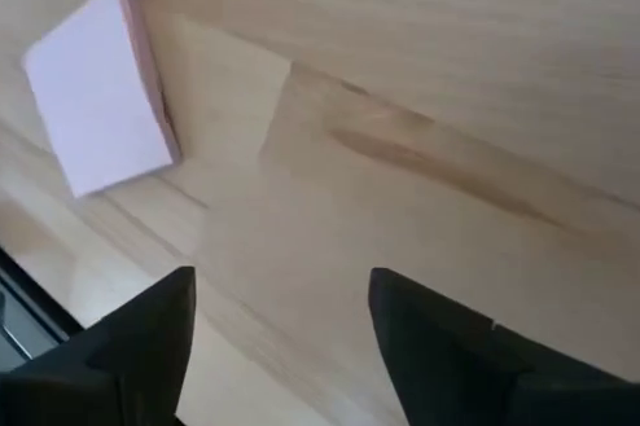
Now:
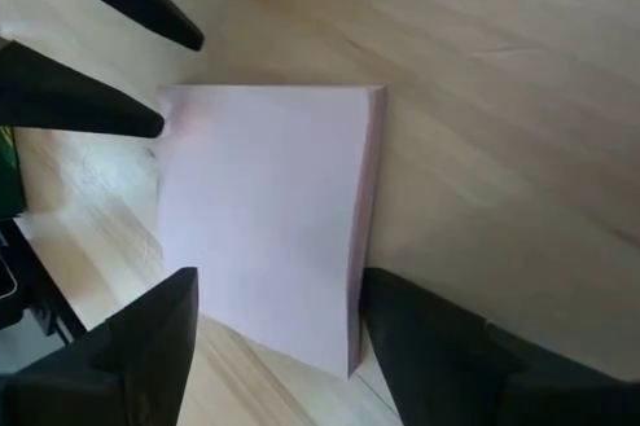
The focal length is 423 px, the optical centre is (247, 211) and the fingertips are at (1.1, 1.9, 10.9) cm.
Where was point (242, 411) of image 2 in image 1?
[119, 255]
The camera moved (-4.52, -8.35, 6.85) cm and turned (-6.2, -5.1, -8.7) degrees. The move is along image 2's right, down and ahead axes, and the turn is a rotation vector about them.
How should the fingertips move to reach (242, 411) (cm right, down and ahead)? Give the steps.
Match in image 1: (119, 255)
Lens distortion: small
Without the rotation = (119, 255) rotated by (6.2, 5.1, 8.7) degrees = (158, 192)
Parallax in y = 192 - 411 = -219 px
Pixels from centre = 192 - 211 = -19 px
Depth = (focal length * move down - pixels from centre * move ahead) / parallax = (423 * (-8.35) - (-19) * 6.85) / (-219) = (-3532.05 - (-130.15)) / (-219) = -3401.9 / (-219) = 15.5 cm
Right of the camera = (x - centre x) * depth / focal length = (242 - 247) * 15.5 / 423 = -0.2 cm
Down from the camera = (y - centre y) * depth / focal length = (411 - 211) * 15.5 / 423 = 7.3 cm
Offset = (right, down, depth) - fingertips = (-0.2, 7.3, 15.5) - (1.1, 1.9, 10.9) = (-1.3, 5.4, 4.6) cm
Is that point where the fingertips would close? no
